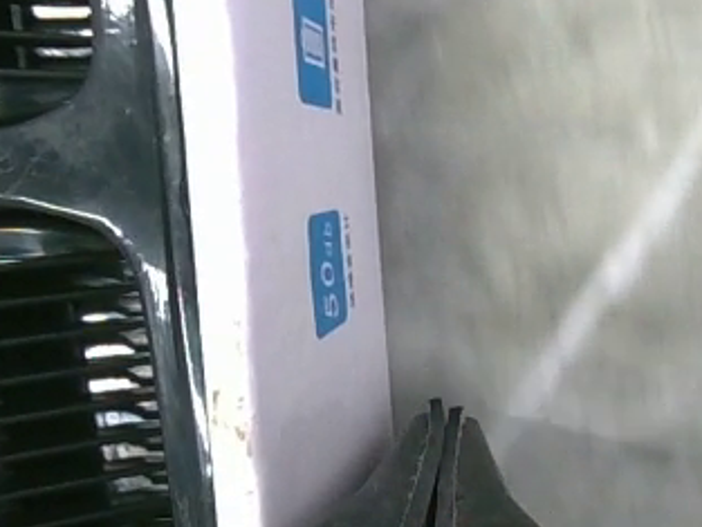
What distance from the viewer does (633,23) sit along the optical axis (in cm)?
13.6

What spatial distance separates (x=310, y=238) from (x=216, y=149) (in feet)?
0.07

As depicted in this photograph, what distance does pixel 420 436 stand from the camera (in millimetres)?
130

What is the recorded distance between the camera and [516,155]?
14.3cm

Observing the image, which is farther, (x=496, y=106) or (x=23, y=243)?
(x=496, y=106)

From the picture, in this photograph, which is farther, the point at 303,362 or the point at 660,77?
the point at 660,77

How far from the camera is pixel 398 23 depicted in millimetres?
145

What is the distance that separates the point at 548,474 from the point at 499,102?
0.06 meters

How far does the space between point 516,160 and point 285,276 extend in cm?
5.1

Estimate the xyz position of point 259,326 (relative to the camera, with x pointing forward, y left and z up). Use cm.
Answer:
(10.3, 1.0, -0.7)

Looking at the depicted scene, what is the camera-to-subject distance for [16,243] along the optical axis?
0.394 ft

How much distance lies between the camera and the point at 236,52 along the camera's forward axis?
101 millimetres

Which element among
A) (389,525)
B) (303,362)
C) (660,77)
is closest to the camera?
(389,525)

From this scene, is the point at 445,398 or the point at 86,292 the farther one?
the point at 445,398

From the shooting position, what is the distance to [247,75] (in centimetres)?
10.3

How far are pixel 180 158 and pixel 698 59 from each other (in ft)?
0.27

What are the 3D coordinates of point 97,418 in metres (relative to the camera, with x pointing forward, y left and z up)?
(0.124, 0.034, -0.021)

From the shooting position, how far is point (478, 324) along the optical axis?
0.484 feet

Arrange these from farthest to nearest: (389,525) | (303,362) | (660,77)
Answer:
(660,77) → (303,362) → (389,525)

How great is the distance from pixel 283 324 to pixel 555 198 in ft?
0.18

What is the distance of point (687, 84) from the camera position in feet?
0.44

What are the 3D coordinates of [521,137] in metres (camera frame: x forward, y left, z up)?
(0.142, -0.028, 0.020)
